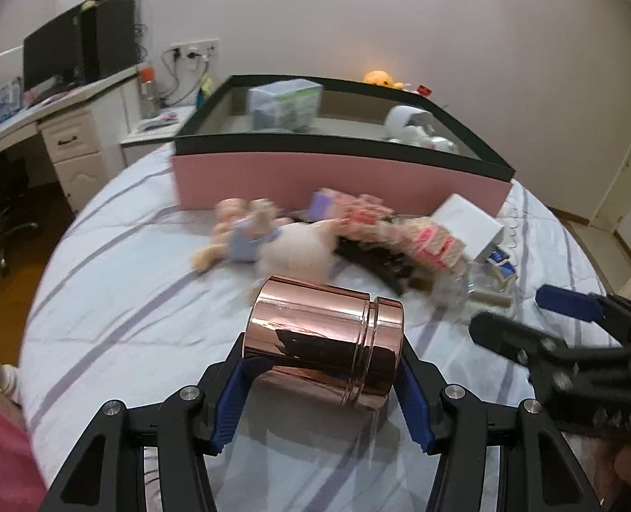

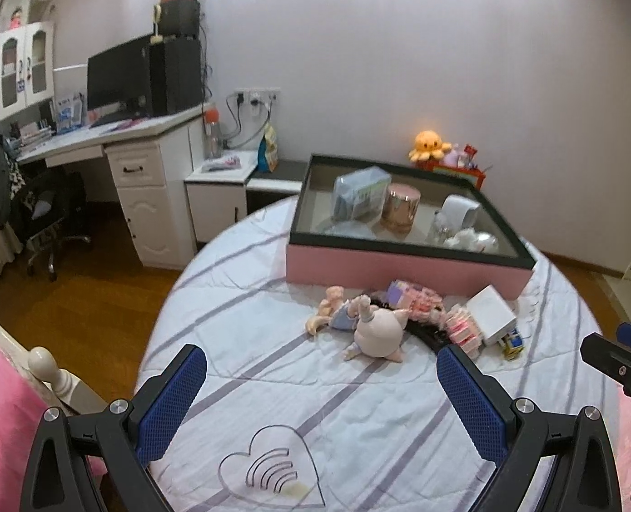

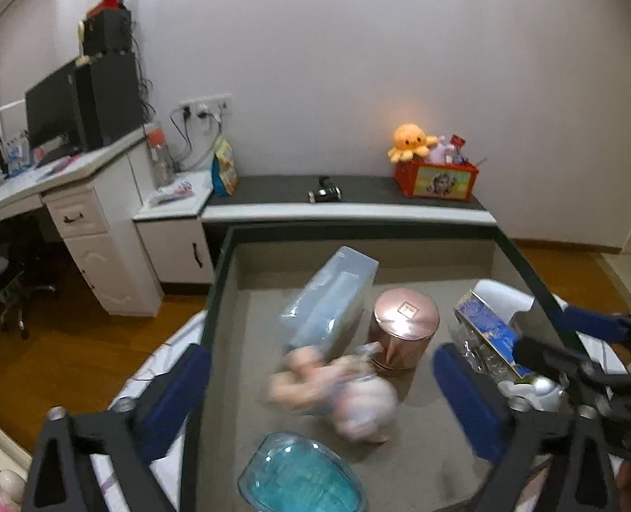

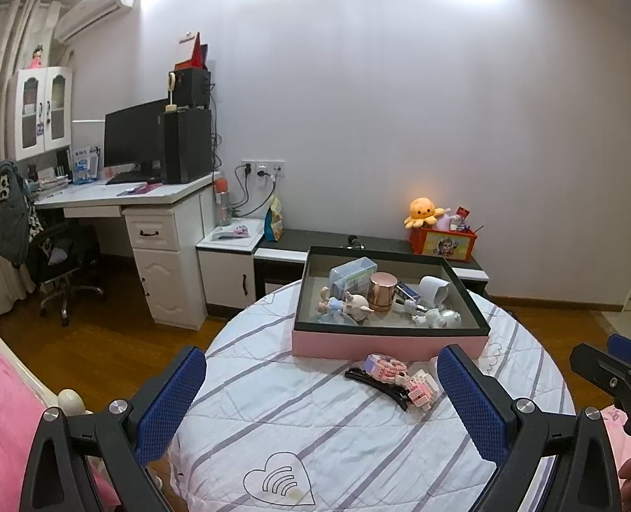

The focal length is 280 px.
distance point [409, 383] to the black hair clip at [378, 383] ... 4 cm
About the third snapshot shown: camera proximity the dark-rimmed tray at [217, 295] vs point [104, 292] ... the dark-rimmed tray at [217, 295]
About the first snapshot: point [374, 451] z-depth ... 10 cm
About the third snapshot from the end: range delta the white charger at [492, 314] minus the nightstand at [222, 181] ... -91 cm
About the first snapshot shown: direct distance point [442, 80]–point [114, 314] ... 161 cm
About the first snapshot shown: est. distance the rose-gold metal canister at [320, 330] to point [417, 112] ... 29 cm
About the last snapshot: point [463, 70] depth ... 112 cm
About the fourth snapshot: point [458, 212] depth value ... 144 cm
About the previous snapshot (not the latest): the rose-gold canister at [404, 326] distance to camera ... 17 cm
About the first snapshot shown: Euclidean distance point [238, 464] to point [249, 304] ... 8 cm
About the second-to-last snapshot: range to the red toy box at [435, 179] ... 104 cm
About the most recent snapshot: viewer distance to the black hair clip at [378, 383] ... 31 cm
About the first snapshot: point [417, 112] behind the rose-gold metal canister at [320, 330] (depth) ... 19 cm
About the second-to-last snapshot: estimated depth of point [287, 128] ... 112 cm
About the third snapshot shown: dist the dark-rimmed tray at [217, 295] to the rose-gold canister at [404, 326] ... 13 cm
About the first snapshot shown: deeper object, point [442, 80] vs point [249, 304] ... point [442, 80]
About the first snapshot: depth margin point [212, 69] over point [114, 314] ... 93 cm
